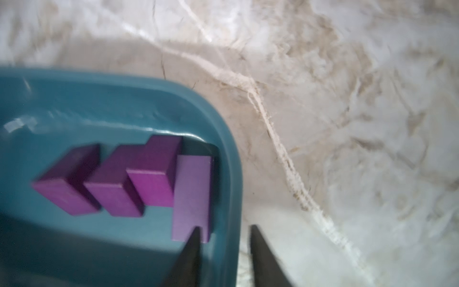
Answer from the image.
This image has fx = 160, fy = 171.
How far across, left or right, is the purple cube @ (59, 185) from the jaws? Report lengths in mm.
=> It comes to 121mm to the left.
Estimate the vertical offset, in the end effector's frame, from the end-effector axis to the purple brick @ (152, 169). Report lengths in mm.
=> You'd move 23mm up.
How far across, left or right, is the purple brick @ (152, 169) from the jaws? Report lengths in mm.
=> It comes to 52mm to the left.
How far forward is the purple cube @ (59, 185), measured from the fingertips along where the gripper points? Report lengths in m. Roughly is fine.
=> Around 0.03m forward.
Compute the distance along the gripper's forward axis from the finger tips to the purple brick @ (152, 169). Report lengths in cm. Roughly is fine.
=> The purple brick @ (152, 169): 3cm.
